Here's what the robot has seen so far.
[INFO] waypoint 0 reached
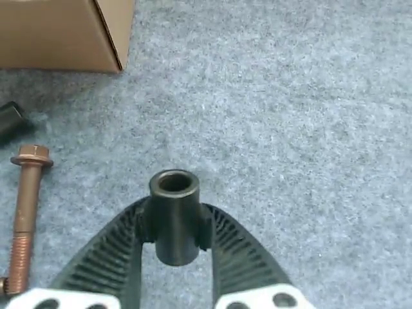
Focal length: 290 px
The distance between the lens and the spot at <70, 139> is 17.1 centimetres.
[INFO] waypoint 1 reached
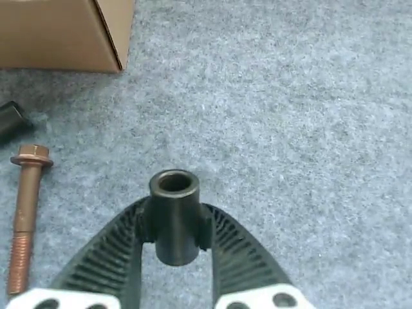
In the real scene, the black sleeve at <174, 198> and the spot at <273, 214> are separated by 7.9 centimetres, point to point.
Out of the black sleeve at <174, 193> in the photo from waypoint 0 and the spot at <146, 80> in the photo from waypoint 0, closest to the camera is the black sleeve at <174, 193> in the photo from waypoint 0.
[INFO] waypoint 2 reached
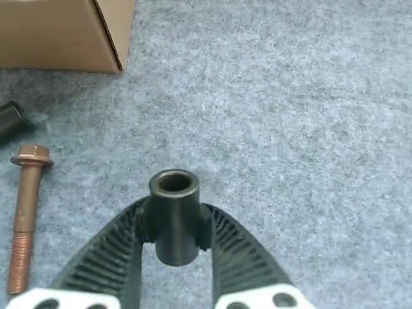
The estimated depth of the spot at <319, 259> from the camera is 15.3 centimetres.
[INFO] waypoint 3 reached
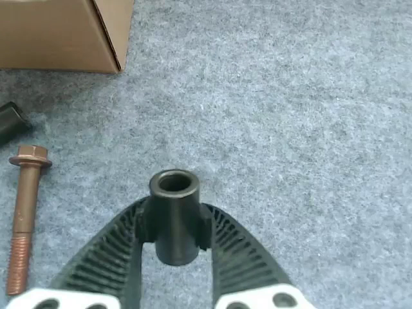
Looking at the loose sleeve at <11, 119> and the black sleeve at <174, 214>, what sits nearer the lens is the black sleeve.
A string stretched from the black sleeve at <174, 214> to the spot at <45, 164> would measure 9.5 centimetres.
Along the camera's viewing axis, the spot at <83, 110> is 17.8 centimetres out.
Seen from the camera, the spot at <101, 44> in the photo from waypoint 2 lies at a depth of 16.1 centimetres.
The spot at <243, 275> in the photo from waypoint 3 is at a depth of 8.3 centimetres.
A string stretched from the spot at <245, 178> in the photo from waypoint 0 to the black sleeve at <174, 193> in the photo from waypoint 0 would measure 7.2 centimetres.
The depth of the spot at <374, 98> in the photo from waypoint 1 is 18.5 centimetres.
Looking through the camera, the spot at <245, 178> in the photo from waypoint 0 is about 16.6 centimetres away.
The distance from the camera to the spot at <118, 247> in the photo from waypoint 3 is 9.2 centimetres.
